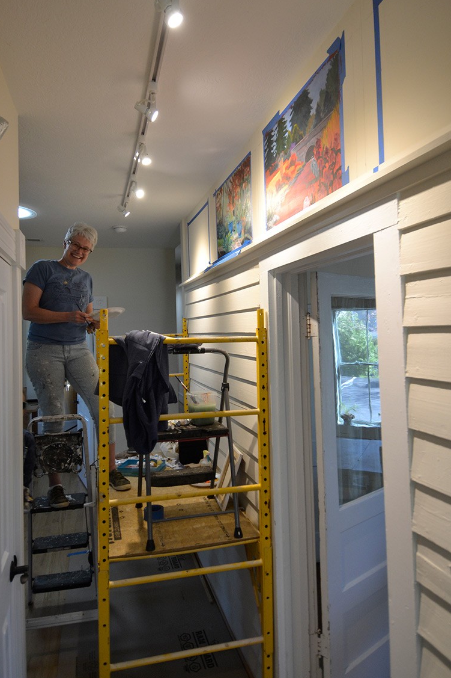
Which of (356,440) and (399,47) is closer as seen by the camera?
(399,47)

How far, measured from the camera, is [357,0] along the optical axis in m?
1.42

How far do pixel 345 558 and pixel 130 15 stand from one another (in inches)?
95.5

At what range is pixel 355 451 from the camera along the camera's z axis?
234cm

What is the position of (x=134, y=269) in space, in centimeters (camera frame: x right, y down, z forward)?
(-118, -90, 582)

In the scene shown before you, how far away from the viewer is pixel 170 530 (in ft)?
7.39

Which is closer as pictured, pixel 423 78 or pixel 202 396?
pixel 423 78

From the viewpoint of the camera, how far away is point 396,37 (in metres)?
1.25

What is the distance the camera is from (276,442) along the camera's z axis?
7.11 ft

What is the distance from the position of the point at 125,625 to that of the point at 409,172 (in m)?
3.00

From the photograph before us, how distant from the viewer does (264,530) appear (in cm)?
219

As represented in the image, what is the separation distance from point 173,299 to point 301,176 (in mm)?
4211

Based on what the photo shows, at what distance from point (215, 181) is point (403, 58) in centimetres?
201

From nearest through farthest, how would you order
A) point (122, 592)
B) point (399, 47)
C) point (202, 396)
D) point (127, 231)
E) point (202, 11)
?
point (399, 47) → point (202, 11) → point (202, 396) → point (122, 592) → point (127, 231)

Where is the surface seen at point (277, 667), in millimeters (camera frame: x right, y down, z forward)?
(250, 1589, 2182)

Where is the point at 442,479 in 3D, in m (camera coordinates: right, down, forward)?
(0.56, 0.36, 1.17)

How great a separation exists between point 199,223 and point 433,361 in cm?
281

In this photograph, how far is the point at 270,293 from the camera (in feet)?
7.26

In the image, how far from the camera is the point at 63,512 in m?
4.54

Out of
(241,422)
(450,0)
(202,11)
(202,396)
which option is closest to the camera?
(450,0)

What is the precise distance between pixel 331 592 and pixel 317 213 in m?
1.72

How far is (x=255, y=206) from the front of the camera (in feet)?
7.88

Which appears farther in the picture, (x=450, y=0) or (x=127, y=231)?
(x=127, y=231)
